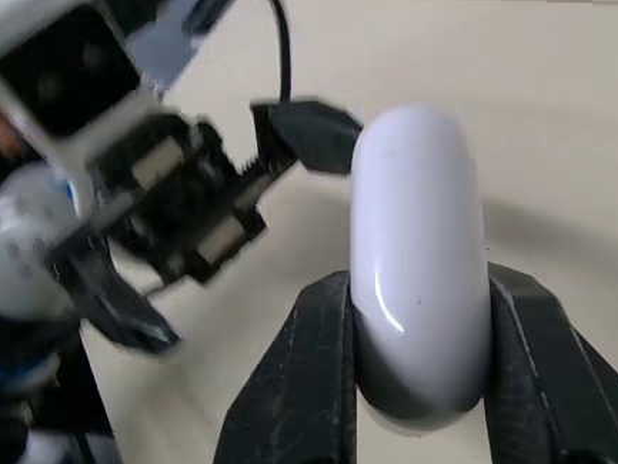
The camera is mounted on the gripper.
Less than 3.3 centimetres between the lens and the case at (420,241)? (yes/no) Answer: no
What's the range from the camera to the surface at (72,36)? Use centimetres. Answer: 19.6 centimetres from the camera.
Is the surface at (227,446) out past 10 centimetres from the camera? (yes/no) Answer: no
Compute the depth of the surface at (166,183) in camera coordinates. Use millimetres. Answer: Estimated at 219 millimetres.
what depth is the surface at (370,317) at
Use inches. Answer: That's 3.0 inches.
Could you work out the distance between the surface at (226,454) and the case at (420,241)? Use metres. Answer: roughly 0.038 metres
